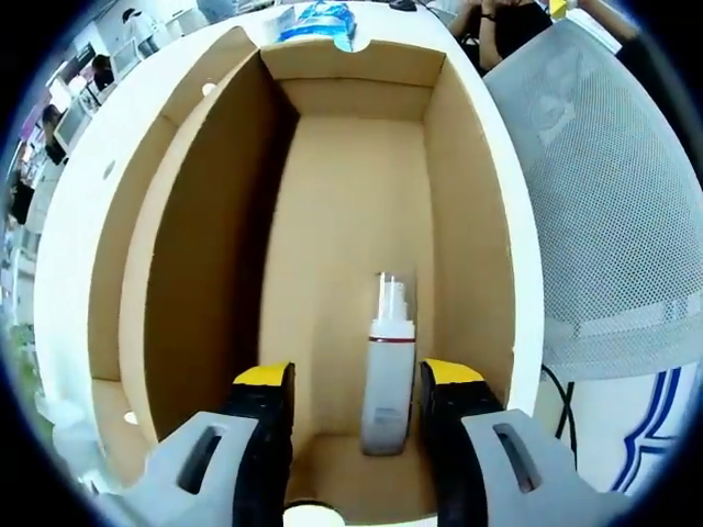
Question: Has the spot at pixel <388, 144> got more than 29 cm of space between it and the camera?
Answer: nope

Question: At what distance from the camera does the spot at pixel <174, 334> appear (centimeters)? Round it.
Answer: 8

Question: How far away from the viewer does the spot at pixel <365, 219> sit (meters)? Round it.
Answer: 0.17

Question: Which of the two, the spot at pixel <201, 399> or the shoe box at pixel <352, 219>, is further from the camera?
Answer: shoe box at pixel <352, 219>

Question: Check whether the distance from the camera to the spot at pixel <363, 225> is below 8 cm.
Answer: nope

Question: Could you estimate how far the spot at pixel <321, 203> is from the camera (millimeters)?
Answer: 175

